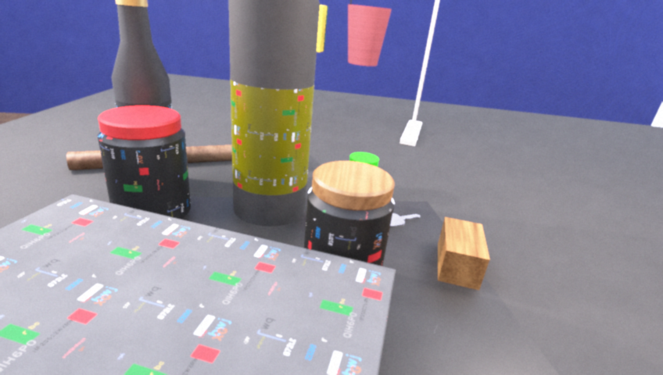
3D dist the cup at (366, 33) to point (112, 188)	535 millimetres
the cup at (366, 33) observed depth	716 millimetres
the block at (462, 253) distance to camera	348 millimetres
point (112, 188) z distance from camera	374 millimetres
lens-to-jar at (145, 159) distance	359 millimetres
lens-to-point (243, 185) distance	411 millimetres
